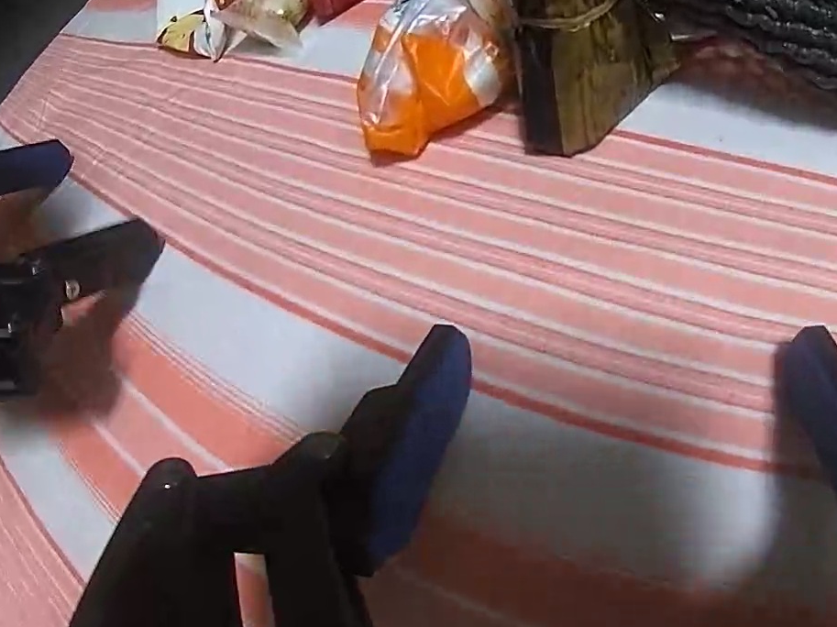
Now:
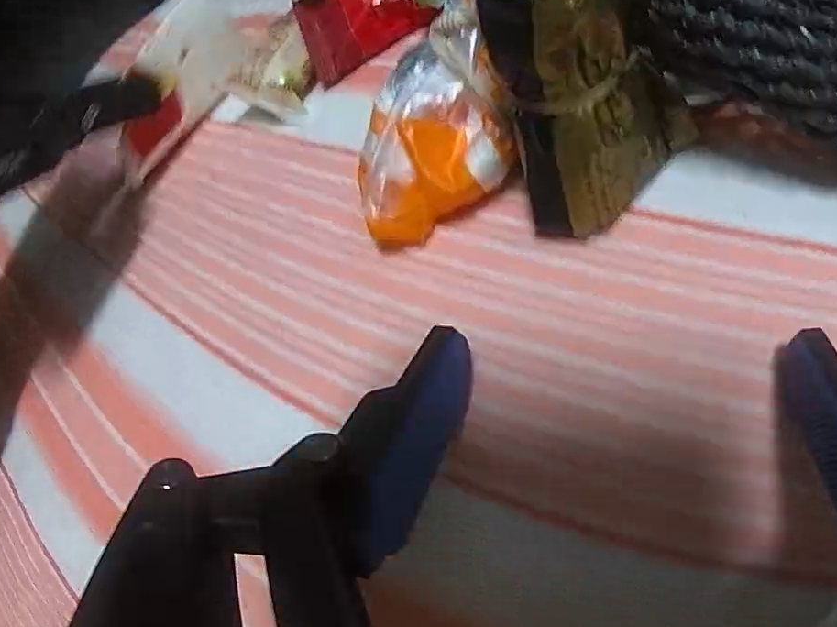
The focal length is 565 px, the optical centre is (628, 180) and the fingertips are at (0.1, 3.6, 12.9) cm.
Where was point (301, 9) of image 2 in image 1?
out of view
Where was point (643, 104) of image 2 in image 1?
[632, 34]
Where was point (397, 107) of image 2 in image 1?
[402, 25]
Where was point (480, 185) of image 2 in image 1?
[477, 100]
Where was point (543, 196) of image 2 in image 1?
[537, 110]
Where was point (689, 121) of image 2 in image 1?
[672, 56]
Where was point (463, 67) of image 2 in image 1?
out of view
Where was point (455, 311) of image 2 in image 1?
[448, 217]
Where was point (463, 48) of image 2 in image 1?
out of view
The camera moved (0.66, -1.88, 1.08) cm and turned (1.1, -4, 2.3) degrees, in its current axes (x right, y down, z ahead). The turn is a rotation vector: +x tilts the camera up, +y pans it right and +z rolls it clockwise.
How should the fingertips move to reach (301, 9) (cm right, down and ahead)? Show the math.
Match in image 1: out of view, so can't triangulate
Depth ≈ 18.8 cm
Right of the camera ≈ -12.9 cm
Down from the camera ≈ -6.7 cm
From the fingertips = (right, down, depth) - fingertips = (-12.9, -6.7, 18.8) - (0.1, 3.6, 12.9) = (-13.0, -10.3, 5.9) cm
Between the fingers? no
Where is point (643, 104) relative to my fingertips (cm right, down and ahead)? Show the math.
Match in image 1: (632, 34)
Lens distortion: small
Without the rotation = (632, 34) rotated by (-1.1, 4, -2.3) degrees = (666, 44)
Parallax in y = 44 - 104 = -60 px
Pixels from centre = 44 - 180 = -136 px
Depth = (focal length · move down - pixels from centre · move ahead) / parallax = (565 · (-1.88) - (-136) · 1.08) / (-60) = (-1062.2 - (-146.88)) / (-60) = -915.32 / (-60) = 15.3 cm
Right of the camera = (x - centre x) · depth / focal length = (643 - 628) · 15.3 / 565 = 0.4 cm
Down from the camera = (y - centre y) · depth / focal length = (104 - 180) · 15.3 / 565 = -2.1 cm
From the fingertips = (right, down, depth) - fingertips = (0.4, -2.1, 15.3) - (0.1, 3.6, 12.9) = (0.3, -5.7, 2.4) cm
Between the fingers? no
